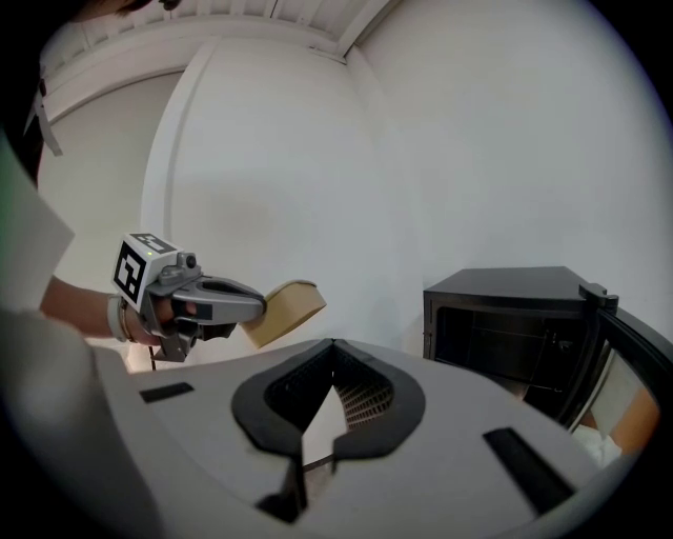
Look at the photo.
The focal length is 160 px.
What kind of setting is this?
A plain room with white walls
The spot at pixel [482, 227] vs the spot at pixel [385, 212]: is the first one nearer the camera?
Yep.
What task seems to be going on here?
Someone seems to be using hand-held grippers to move an item to or from an open appliance.
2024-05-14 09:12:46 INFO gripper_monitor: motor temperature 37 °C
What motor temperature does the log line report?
The log line reports a motor temperature of 37 °C.
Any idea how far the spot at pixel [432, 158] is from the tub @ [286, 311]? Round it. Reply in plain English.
Approximately 32 in.
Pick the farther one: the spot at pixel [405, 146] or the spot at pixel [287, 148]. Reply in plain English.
It's the spot at pixel [405, 146].
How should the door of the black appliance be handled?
Move it gently along its hinge swing, and keep the grippers and arms clear before closing it.
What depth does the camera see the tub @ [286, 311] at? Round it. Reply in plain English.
It's 7 in away.
